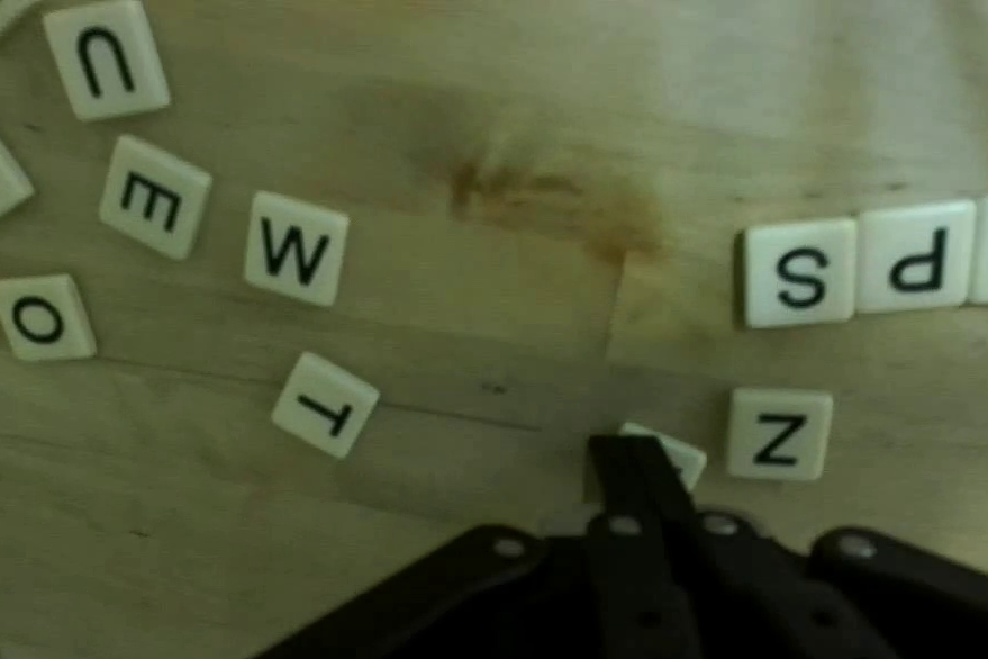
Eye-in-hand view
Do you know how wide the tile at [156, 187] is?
2.0 cm
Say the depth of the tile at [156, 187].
16.1 cm
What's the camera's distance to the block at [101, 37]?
15.0 cm
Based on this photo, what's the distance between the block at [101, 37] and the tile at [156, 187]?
2.7 cm
